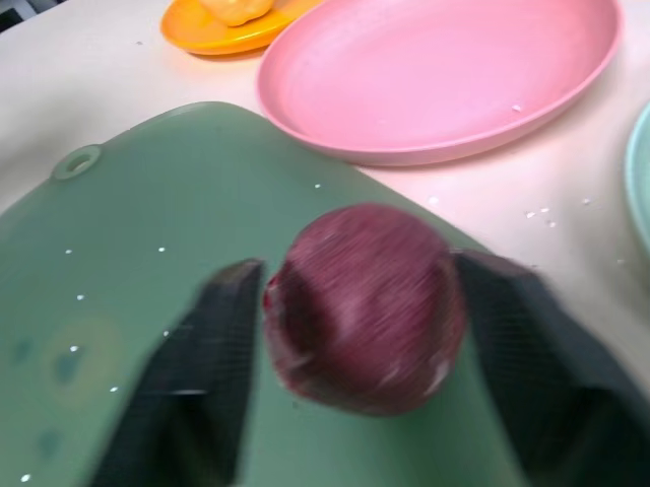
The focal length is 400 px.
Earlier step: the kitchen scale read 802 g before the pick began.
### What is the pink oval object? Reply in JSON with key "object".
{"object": "plate"}

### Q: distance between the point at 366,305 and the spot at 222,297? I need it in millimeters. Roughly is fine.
Approximately 32 millimeters.

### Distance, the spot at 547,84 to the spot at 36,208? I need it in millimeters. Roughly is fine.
approx 311 millimeters

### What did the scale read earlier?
The scale read 802 g.

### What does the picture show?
A dark gripper holds a roundish purple-red object over a green mat, with a pink plate and other dishes on a white table behind it.

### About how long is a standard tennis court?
A standard tennis court is about 23.8 metres long.

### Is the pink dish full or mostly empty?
Mostly empty

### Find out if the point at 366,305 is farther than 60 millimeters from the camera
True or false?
true

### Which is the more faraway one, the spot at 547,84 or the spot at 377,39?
The more distant is the spot at 377,39.

